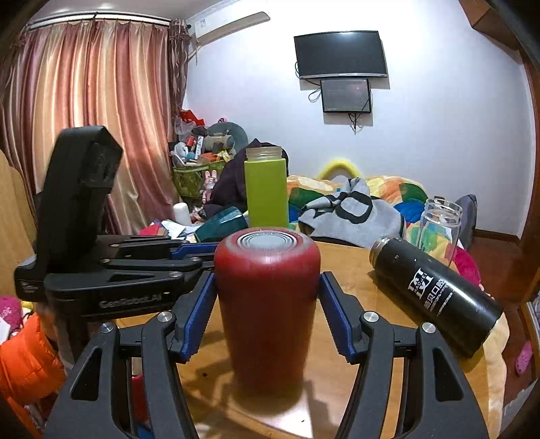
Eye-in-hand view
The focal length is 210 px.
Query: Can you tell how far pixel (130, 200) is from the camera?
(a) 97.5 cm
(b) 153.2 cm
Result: b
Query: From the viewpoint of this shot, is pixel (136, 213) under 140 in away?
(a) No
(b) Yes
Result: b
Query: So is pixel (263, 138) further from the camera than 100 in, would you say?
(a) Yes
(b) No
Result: b
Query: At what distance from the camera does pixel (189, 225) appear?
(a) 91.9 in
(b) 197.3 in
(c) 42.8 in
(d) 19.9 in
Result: c
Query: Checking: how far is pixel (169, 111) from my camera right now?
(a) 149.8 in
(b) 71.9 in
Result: b
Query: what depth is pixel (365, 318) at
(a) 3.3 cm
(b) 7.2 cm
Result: b
